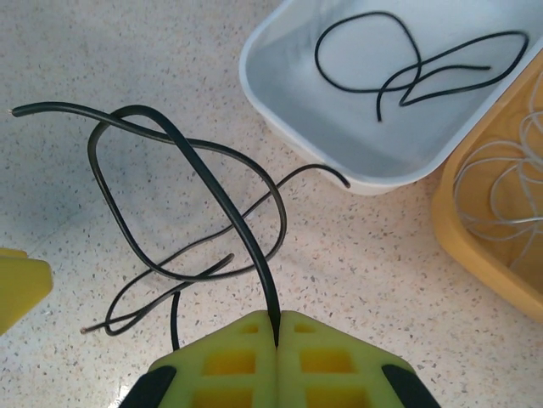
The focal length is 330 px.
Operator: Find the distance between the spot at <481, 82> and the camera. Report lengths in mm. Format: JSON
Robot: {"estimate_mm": 278}
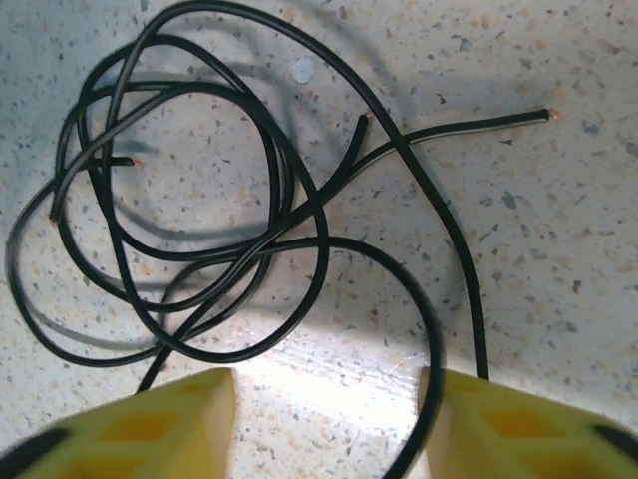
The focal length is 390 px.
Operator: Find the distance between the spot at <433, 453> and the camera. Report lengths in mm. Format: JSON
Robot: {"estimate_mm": 83}
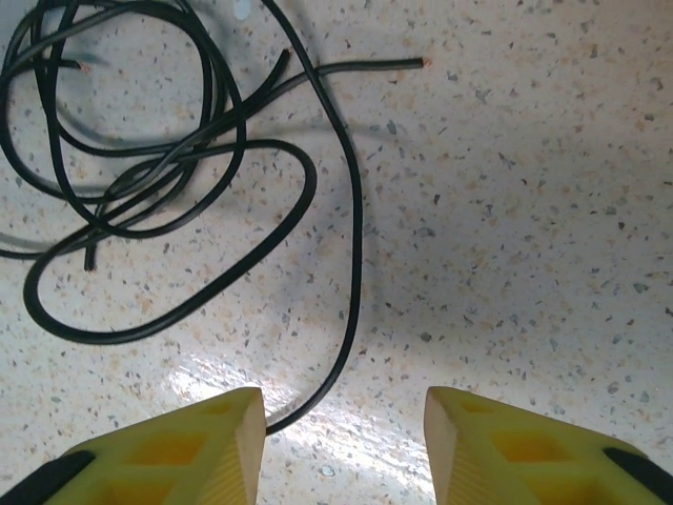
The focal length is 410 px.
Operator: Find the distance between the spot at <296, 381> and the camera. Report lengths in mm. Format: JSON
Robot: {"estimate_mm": 153}
